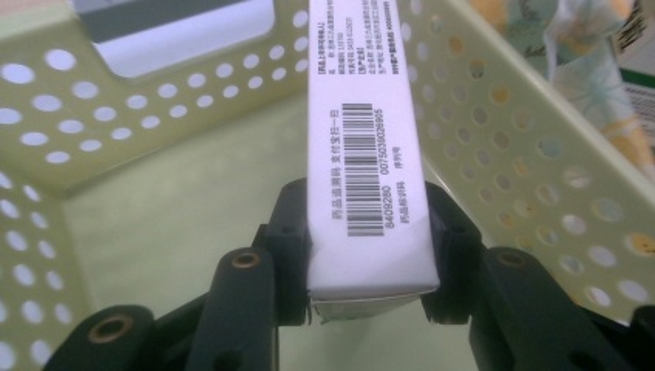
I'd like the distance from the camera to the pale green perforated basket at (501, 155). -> Approx. 15.3 cm.
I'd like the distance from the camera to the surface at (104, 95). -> Approx. 15.0 cm.
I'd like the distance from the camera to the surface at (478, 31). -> Approx. 13.9 cm.
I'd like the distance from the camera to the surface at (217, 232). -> Approx. 17.4 cm.
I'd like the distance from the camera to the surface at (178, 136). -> Approx. 19.1 cm.
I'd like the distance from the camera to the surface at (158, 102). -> Approx. 16.8 cm.
